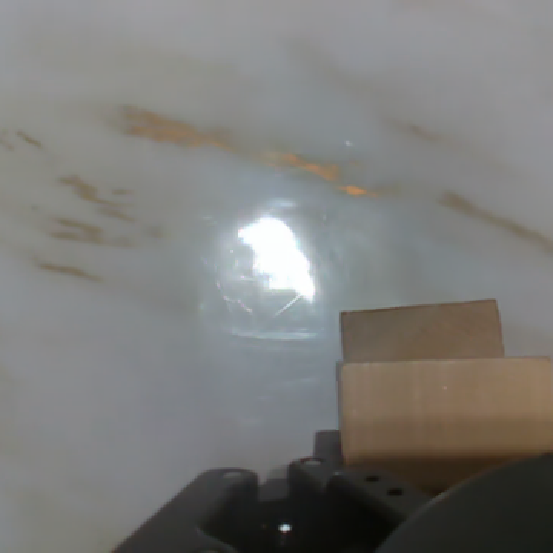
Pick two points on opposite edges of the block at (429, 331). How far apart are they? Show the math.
Physical size ≈ 5.6 cm
Edges: (343, 335), (500, 328)
Apparent size = √((500 - 343)² + (335 - 328)²) = 157 px
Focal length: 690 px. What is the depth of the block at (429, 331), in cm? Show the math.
Distance from the camera = focal length × physical size / apparent size = 690 × 5.6 / 157 = 24.6 cm
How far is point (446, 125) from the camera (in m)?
0.32
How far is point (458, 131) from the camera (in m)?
0.32
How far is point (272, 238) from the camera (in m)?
0.32
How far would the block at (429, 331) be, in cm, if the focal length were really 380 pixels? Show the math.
Distance from the camera = focal length × physical size / apparent size = 380 × 5.6 / 157 = 13.6 cm
